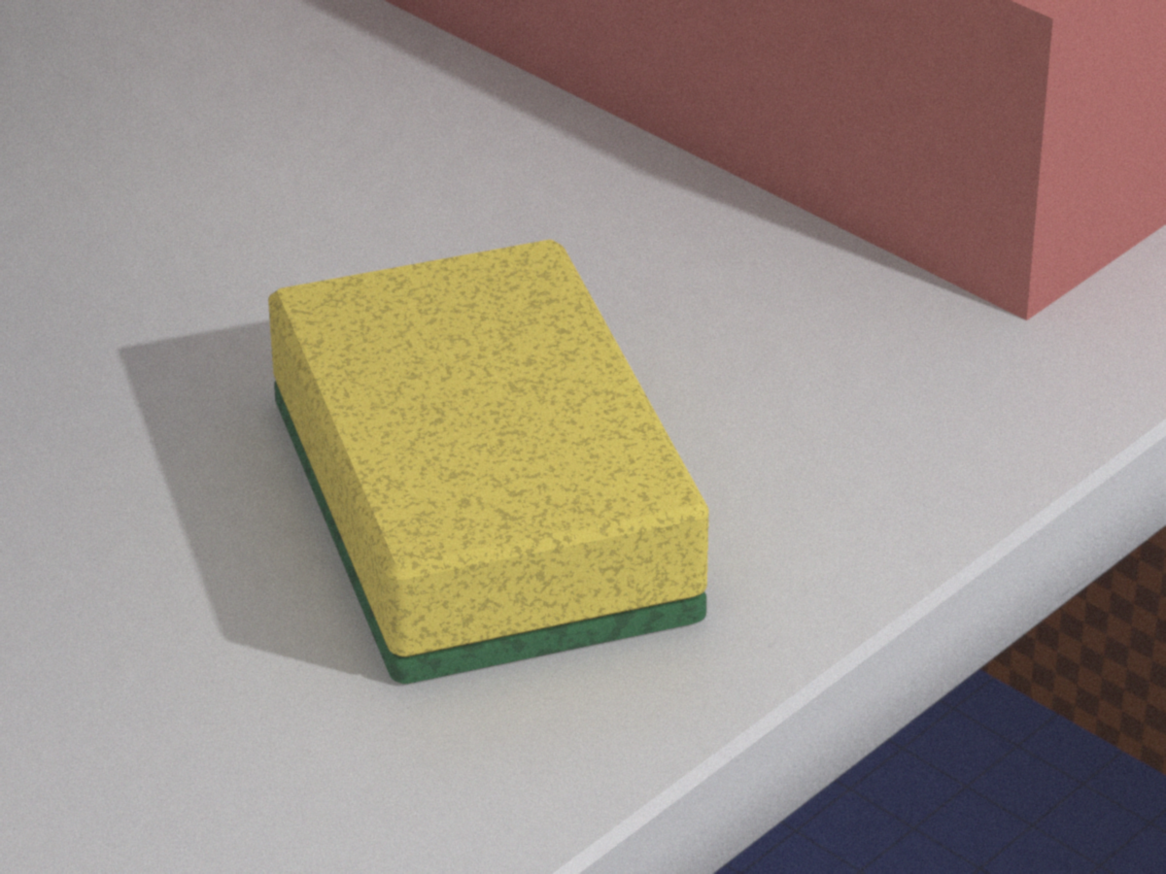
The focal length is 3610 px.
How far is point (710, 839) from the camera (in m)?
0.68
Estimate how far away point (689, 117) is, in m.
0.82
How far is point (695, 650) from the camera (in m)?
0.69
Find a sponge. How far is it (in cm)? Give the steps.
Location: (486, 461)
Opposite edges: (313, 492), (659, 419)
Size in the image = sqrt((659 - 313)^2 + (492 - 419)^2) = 354 px
True size ≈ 7.3 cm
Distance from the camera = focal length * true size / size in the image = 3610 * 7.3 / 354 = 74.4 cm
